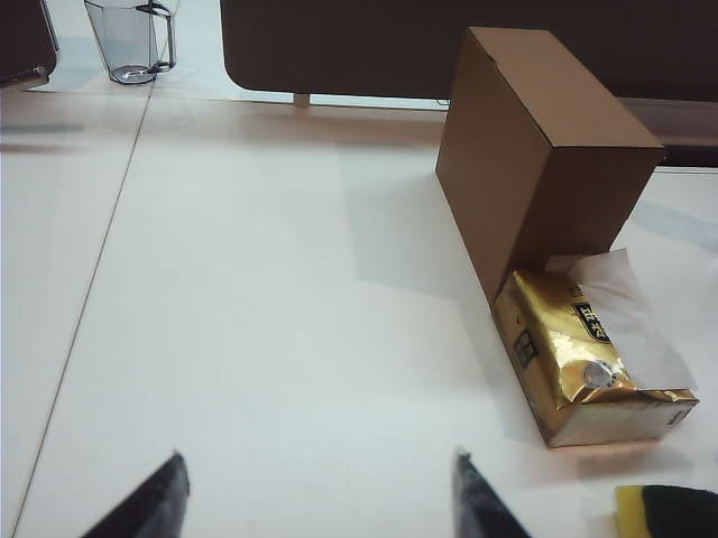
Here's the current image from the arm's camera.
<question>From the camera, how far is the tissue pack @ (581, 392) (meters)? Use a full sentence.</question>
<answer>The camera sees the tissue pack @ (581, 392) at a depth of 0.356 metres.</answer>
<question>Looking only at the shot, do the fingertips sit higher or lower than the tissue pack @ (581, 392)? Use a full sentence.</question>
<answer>The fingertips are lower in the shot.</answer>
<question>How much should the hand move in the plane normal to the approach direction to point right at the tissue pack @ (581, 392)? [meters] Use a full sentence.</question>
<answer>The alignment correction needed for the tissue pack @ (581, 392) in the gripper frame is 0.156 metres to the right and 0.168 metres down.</answer>
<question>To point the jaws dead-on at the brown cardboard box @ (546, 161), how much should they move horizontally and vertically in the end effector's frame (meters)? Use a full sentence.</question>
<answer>The alignment correction needed for the brown cardboard box @ (546, 161) in the gripper frame is 0.137 metres to the right and 0.033 metres down.</answer>
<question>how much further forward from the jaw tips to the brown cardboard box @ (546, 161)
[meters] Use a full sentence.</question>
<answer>The along-axis distance from the fingertips to the brown cardboard box @ (546, 161) works out to 0.303 metres.</answer>
